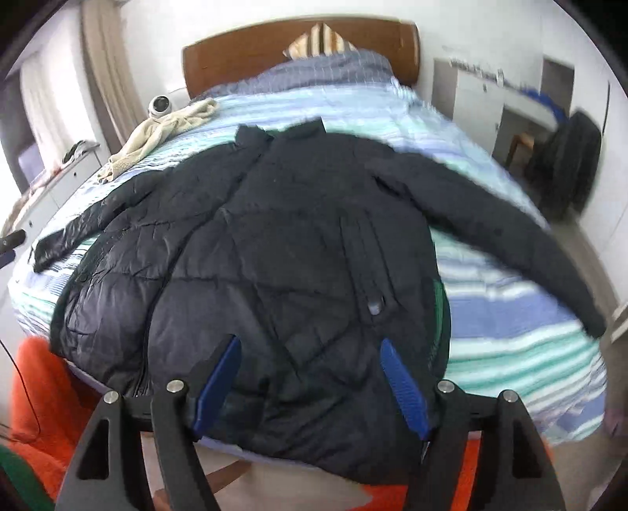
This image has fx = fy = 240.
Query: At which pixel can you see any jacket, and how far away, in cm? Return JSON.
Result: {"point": [294, 236], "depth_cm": 23.4}
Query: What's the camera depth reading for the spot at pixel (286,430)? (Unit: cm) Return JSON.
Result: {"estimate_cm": 13.7}
